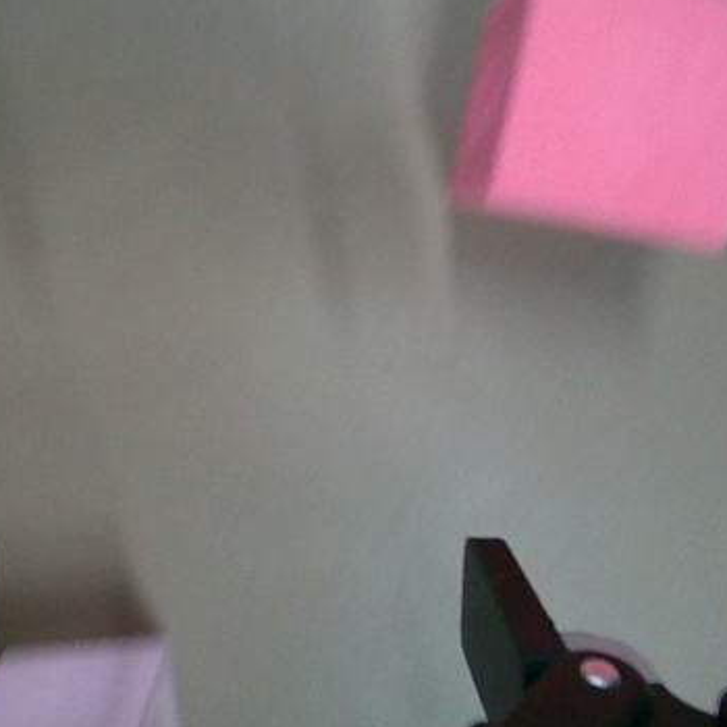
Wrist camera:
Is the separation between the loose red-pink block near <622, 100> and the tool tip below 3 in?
no
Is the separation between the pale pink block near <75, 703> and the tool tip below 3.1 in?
no
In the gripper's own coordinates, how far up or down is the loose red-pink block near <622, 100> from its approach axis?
up by 4.0 in
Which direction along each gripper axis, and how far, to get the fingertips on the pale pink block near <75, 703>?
left by 2.0 in, down by 3.0 in and forward by 2.9 in
